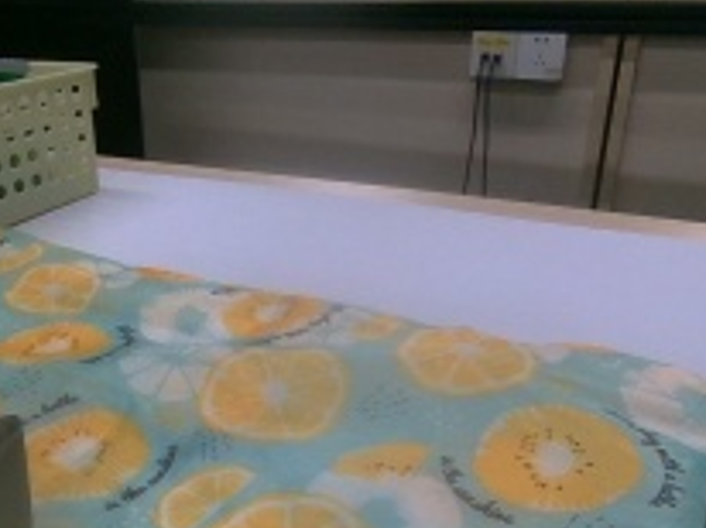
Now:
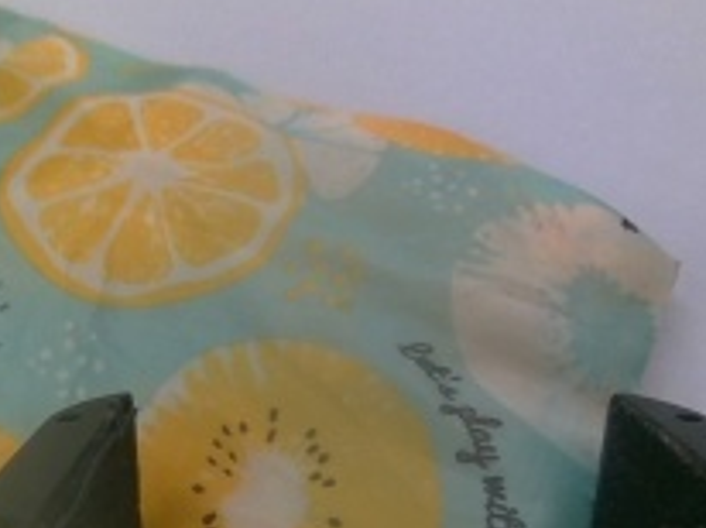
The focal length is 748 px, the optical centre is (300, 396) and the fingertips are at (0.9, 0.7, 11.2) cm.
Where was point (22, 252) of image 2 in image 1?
[410, 378]
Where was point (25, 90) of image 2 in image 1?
[386, 328]
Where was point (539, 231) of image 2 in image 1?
[655, 374]
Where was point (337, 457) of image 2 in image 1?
[583, 443]
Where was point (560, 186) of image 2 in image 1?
[659, 362]
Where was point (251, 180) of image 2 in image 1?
[513, 354]
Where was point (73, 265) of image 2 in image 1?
[437, 382]
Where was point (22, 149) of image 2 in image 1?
[397, 344]
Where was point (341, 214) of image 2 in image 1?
[559, 367]
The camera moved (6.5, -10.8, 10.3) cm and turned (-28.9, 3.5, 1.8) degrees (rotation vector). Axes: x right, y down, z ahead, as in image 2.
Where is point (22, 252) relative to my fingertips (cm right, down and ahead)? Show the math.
Match in image 1: (410, 378)
Lens distortion: small
With the camera's turn undone = (410, 378) rotated by (28.9, -3.5, -1.8) degrees = (369, -42)
Parallax in x = 369 − 22 = 347 px
Pixels from centre = 369 − 300 = 69 px
Depth = (focal length × move right − pixels from centre × move ahead) / parallax = (748 × 6.5 − 69 × 10.3) / 347 = (4862 − 710.7) / 347 = 4151.3 / 347 = 12.0 cm
Right of the camera = (x − centre x) × depth / focal length = (22 − 300) × 12.0 / 748 = -4.5 cm
Down from the camera = (y − centre y) × depth / focal length = (252 − 396) × 12.0 / 748 = -2.3 cm
From the fingertips = (right, down, depth) − fingertips = (-4.5, -2.3, 12.0) − (0.9, 0.7, 11.2) = (-5.4, -3.0, 0.8) cm
If I closed now, would that point be between the fingertips? no
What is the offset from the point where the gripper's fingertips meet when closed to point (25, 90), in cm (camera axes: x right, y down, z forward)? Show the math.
Match in image 1: (386, 328)
Lens distortion: small
With the camera's turn undone = (386, 328) rotated by (28.9, -3.5, -1.8) degrees = (342, -111)
Parallax in x = 342 − 25 = 317 px
Pixels from centre = 342 − 300 = 42 px
Depth = (focal length × move right − pixels from centre × move ahead) / parallax = (748 × 6.5 − 42 × 10.3) / 317 = (4862 − 432.6) / 317 = 4429.4 / 317 = 14.0 cm
Right of the camera = (x − centre x) × depth / focal length = (25 − 300) × 14.0 / 748 = -5.1 cm
Down from the camera = (y − centre y) × depth / focal length = (90 − 396) × 14.0 / 748 = -5.7 cm
From the fingertips = (right, down, depth) − fingertips = (-5.1, -5.7, 14.0) − (0.9, 0.7, 11.2) = (-6.0, -6.4, 2.8) cm
If I closed now, would that point be between the fingertips? no
